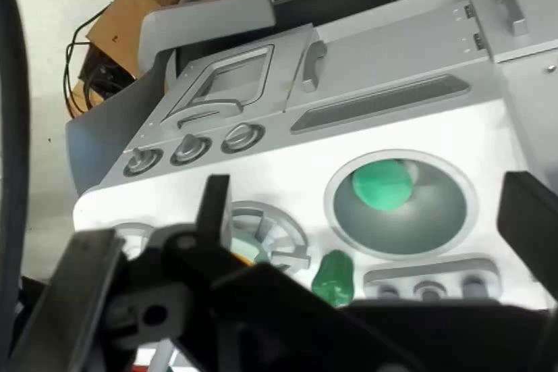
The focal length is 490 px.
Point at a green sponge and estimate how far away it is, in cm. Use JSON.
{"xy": [379, 179], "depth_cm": 53.7}
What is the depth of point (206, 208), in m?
0.133
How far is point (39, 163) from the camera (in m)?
1.850
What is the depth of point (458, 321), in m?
0.091
